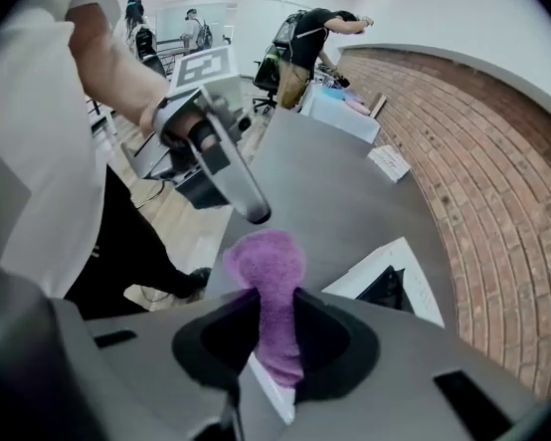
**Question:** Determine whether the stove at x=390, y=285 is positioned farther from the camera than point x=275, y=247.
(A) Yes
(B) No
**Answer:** A

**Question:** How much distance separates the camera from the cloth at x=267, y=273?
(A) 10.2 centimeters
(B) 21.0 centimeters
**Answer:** A

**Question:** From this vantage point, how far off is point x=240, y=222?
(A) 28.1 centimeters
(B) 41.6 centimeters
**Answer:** A

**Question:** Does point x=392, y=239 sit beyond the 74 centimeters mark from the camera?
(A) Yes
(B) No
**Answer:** B

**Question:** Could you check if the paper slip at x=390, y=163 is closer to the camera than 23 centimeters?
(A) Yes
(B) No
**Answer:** B

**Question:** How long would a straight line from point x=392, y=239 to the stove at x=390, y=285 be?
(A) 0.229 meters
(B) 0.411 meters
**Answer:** A

